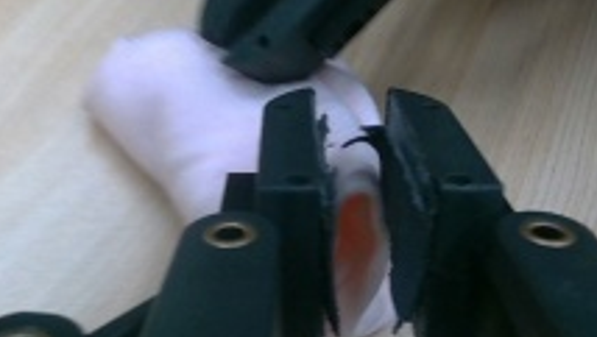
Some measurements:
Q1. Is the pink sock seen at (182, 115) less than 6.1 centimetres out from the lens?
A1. no

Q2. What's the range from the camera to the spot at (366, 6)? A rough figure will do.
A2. 14 centimetres

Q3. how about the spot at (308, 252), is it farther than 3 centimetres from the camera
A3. yes

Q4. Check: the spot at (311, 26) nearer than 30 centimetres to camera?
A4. yes

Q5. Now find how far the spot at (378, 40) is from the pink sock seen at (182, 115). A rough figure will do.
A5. 9 centimetres

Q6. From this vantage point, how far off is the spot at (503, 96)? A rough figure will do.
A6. 19 centimetres

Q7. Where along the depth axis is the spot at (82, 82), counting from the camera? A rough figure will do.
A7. 17 centimetres

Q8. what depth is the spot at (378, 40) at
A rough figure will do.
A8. 19 centimetres

